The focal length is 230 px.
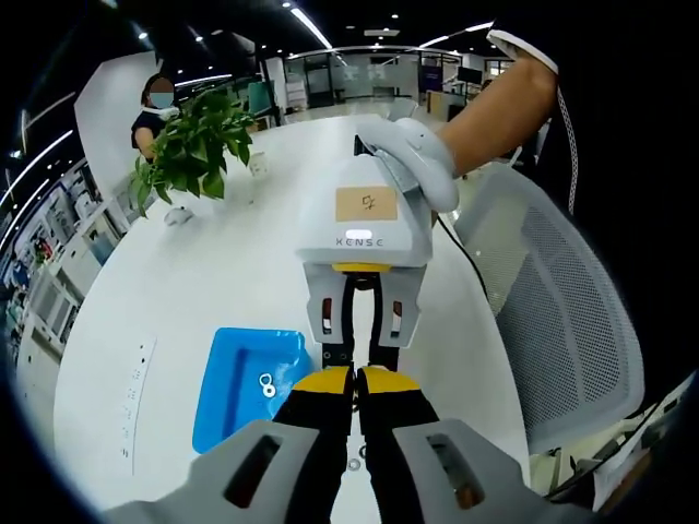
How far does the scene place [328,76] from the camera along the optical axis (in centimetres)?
476.4

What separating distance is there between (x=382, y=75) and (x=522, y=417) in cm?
693.1

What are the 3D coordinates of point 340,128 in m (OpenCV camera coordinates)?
(-0.082, -0.752, 1.130)

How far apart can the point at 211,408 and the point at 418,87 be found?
695.2cm

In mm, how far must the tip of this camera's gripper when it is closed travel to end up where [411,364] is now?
171

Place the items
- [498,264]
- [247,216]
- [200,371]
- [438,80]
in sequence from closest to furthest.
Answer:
1. [200,371]
2. [498,264]
3. [247,216]
4. [438,80]

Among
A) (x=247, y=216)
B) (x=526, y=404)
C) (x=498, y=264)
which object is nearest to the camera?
(x=526, y=404)

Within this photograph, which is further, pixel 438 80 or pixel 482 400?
pixel 438 80

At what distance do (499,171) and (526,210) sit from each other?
8.7 cm

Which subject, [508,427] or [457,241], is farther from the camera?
[457,241]

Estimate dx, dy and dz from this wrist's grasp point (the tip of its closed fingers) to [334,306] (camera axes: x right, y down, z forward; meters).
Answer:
(-0.018, -0.028, 0.048)

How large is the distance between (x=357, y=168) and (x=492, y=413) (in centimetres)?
29.0

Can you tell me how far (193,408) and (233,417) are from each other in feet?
0.239

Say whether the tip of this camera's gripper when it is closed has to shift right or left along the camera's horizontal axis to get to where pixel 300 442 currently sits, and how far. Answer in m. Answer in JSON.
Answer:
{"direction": "left", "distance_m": 0.018}

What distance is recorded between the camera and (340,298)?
6.40 inches

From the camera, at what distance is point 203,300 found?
35.3 cm

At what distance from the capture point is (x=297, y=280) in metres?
0.373

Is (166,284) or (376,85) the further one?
(376,85)

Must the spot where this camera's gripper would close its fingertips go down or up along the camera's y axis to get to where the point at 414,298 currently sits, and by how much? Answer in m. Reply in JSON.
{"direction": "up", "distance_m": 0.034}

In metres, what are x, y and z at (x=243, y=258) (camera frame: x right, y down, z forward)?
(-0.223, -0.010, 0.424)

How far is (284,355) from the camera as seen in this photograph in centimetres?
27.4

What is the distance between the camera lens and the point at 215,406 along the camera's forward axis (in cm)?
20.1

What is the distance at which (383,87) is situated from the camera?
16.211ft

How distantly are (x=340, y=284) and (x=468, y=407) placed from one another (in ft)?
0.704

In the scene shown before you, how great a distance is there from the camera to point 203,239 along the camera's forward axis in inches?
19.24

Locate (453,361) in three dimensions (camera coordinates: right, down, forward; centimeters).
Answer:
(12.4, 12.4, 25.3)

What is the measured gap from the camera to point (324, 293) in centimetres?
16.4
